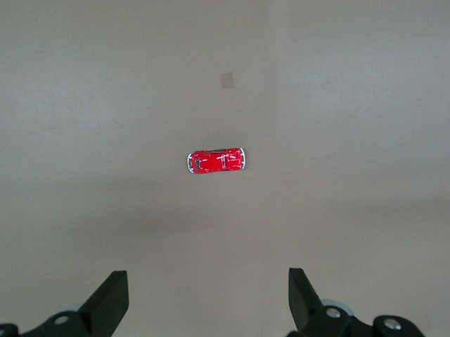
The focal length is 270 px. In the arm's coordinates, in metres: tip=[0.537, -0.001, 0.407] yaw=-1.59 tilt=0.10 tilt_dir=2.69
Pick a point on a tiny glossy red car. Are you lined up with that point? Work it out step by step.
Tiny glossy red car: at (226, 159)
Going straight down, the gripper lands at: (230, 167)
Error right in the picture ≈ -0.007 m
Error up in the picture ≈ 0.017 m
Picture right, in the arm's axes = (cos(yaw), sin(yaw)) = (cos(-1.59), sin(-1.59)) = (-0.019, -1.000)
Picture up, in the arm's axes = (-sin(yaw), cos(yaw)) = (1.000, -0.019)
Move = error right * picture right + error up * picture up = -0.007 * (-0.019, -1.000) + 0.017 * (1.000, -0.019) = (0.017, 0.007) m
New position = tip + move = (0.537, -0.001) + (0.017, 0.007) = (0.554, 0.006) m
Distance to move = sqrt(0.017^2 + 0.007^2) = 0.018 m
Lined up (within 0.02 m)? 0.018 < 0.02, so yes
